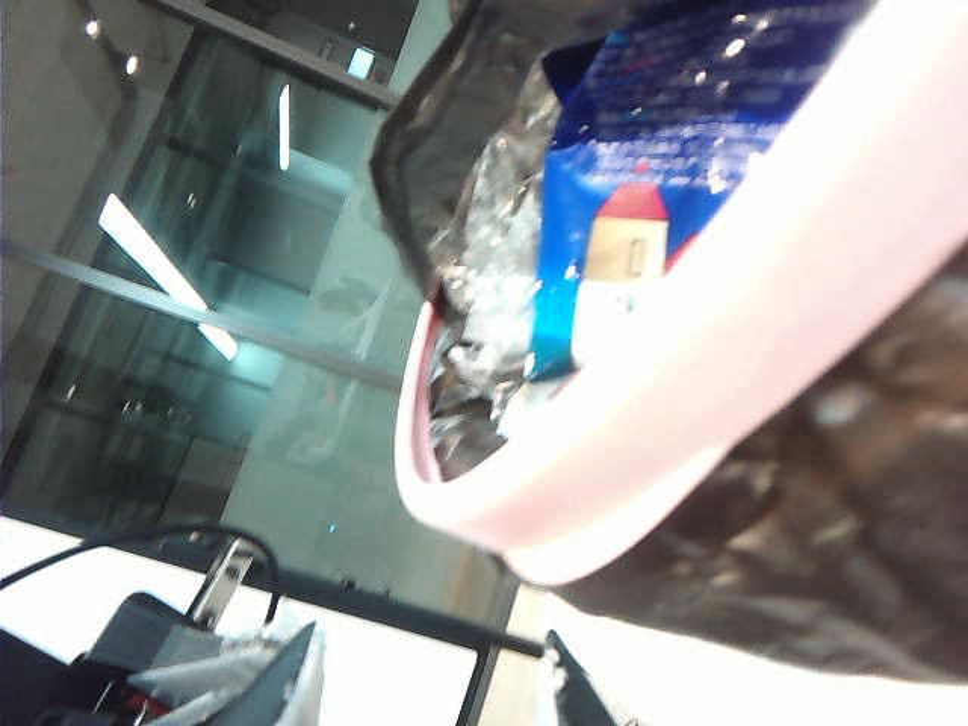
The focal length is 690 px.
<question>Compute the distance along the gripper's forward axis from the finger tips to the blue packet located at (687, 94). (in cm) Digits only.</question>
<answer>6.2</answer>
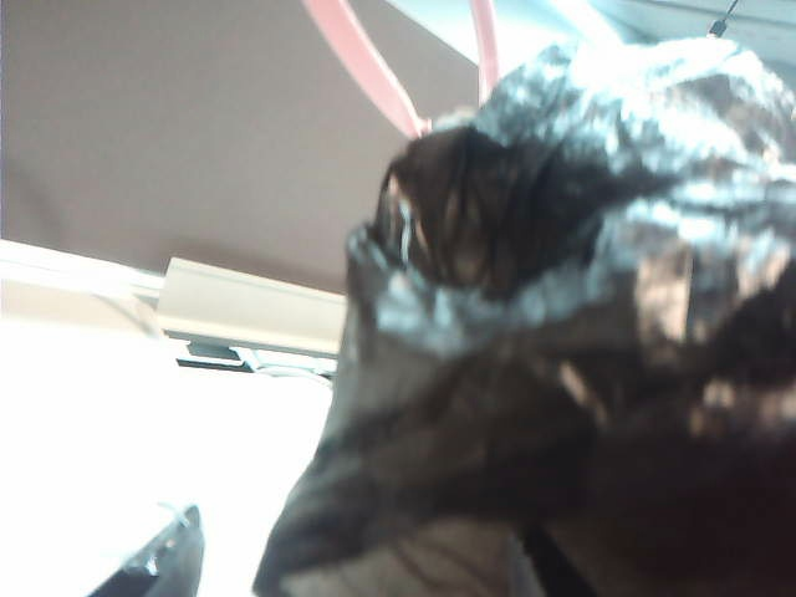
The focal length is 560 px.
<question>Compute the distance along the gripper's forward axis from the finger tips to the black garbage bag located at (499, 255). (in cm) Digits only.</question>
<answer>2.2</answer>
